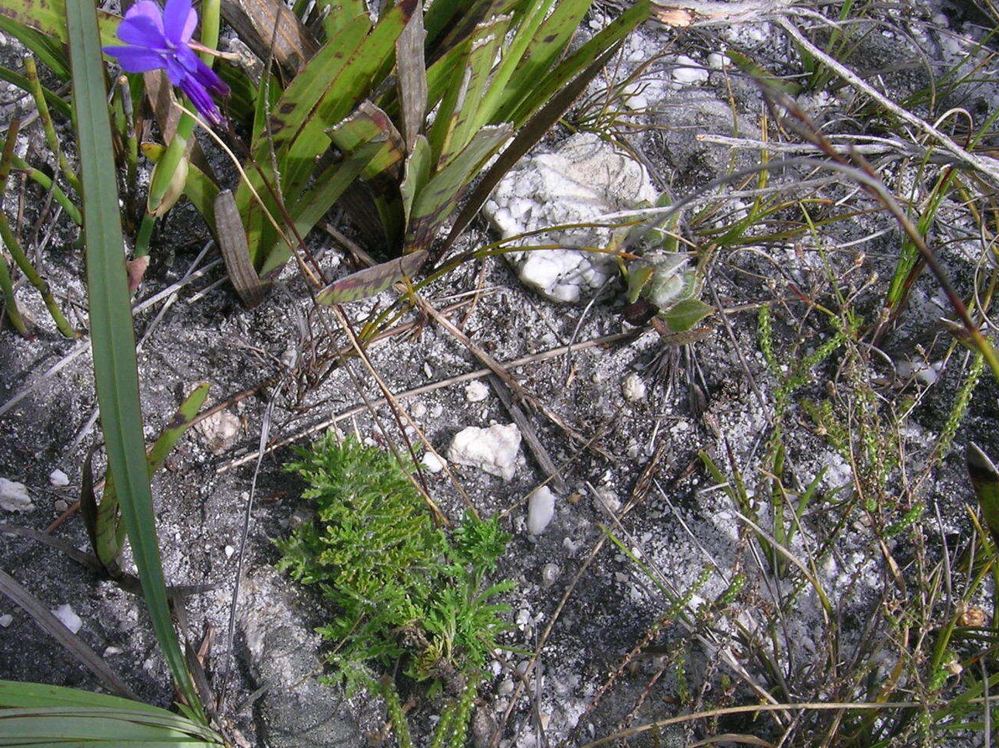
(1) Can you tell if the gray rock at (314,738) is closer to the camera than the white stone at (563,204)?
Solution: Yes
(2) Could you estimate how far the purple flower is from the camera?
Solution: Roughly 0.291 meters from the viewpoint.
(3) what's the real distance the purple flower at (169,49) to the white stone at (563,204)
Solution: About 0.163 meters.
